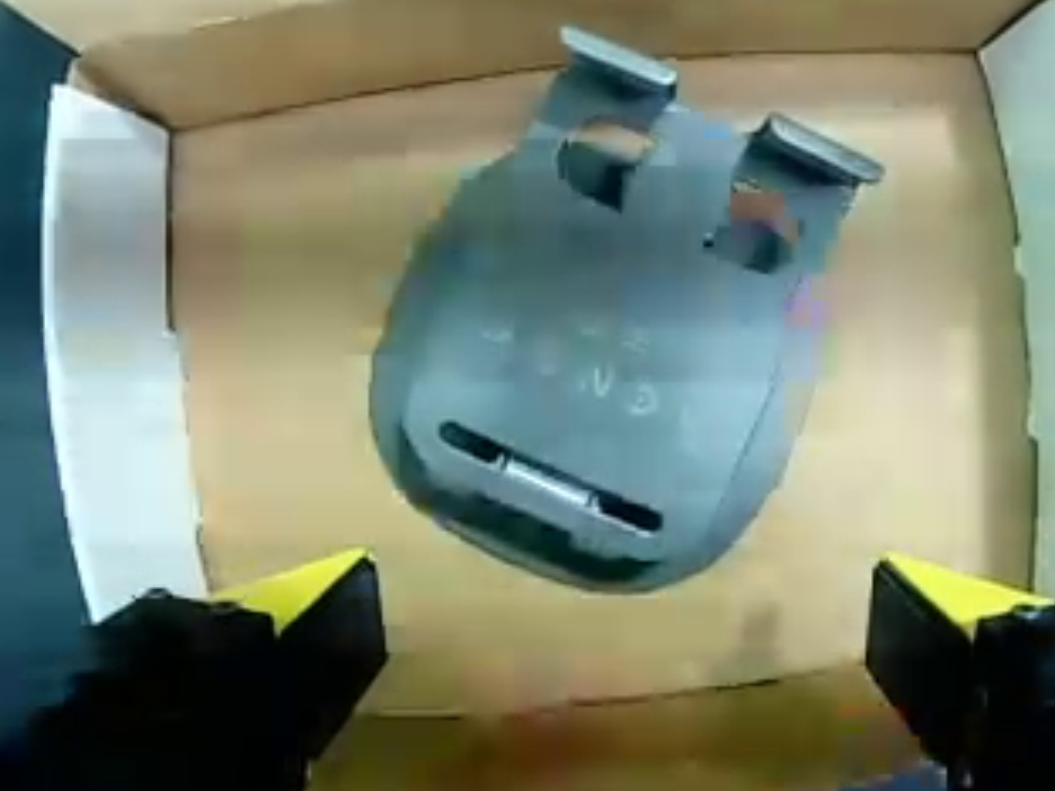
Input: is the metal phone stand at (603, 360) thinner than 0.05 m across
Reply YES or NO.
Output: NO.
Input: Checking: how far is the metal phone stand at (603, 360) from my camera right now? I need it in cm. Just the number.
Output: 12.1
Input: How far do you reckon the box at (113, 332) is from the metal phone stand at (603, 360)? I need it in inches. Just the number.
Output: 3.8
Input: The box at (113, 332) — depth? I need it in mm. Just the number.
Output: 114
